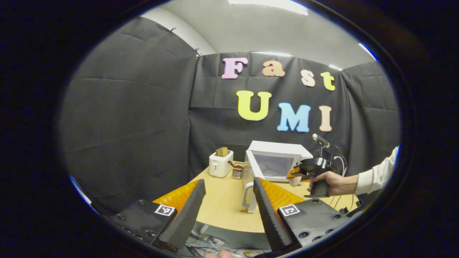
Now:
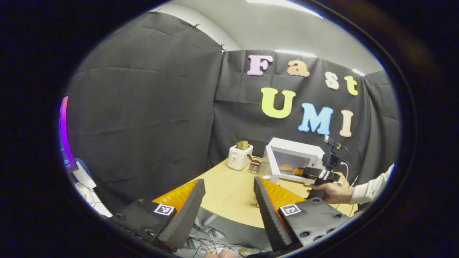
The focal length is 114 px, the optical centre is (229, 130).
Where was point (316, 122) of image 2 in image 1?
[294, 120]
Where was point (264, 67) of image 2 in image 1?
[239, 70]
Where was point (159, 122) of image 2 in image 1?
[135, 134]
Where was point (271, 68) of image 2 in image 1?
[246, 71]
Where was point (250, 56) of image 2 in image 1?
[225, 59]
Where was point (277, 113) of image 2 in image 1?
[254, 115]
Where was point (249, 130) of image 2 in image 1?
[228, 136]
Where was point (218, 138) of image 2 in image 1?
[197, 147]
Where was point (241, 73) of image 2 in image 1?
[216, 77]
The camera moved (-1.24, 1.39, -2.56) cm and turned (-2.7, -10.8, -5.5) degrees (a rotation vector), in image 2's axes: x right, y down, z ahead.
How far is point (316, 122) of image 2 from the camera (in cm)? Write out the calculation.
In image 1: (294, 120)
Lens distortion: too large to triangulate
Depth: about 90.8 cm
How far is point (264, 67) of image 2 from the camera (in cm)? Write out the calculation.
In image 1: (239, 70)
Lens distortion: too large to triangulate
Depth: about 105.2 cm
